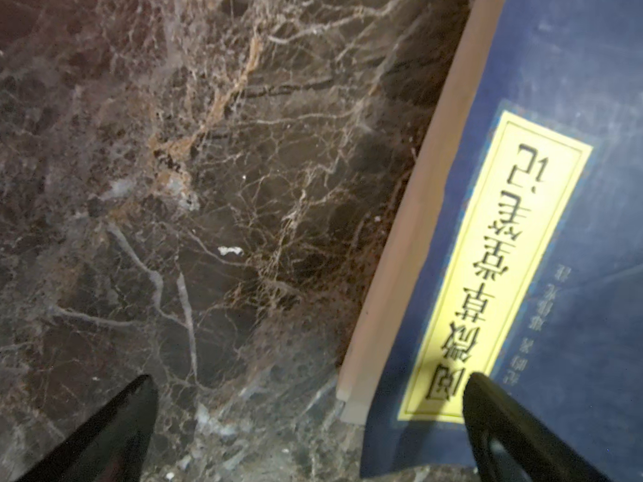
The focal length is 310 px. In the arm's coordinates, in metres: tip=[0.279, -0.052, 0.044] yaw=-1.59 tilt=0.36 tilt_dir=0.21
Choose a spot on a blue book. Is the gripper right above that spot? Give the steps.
Blue book: pixel (588, 287)
Spot straight below the gripper: (312, 333)
Offset right in the image: about 0.088 m
Offset up in the image: about 0.028 m
Image right, in the arm's axes = (cos(yaw), sin(yaw)) = (cos(-1.59), sin(-1.59)) = (-0.019, -1.000)
Image up, in the arm's axes = (-sin(yaw), cos(yaw)) = (1.000, -0.019)
Move = offset right * image right + offset up * image up = 0.088 * (-0.019, -1.000) + 0.028 * (1.000, -0.019) = (0.026, -0.089) m
Goal = tip + move = (0.279, -0.052) + (0.026, -0.089) = (0.305, -0.141) m
Length of the move = sqrt(0.026^2 + (-0.089)^2) = 0.093 m
Lined up (within 0.02 m)? 0.093 >= 0.02, so no
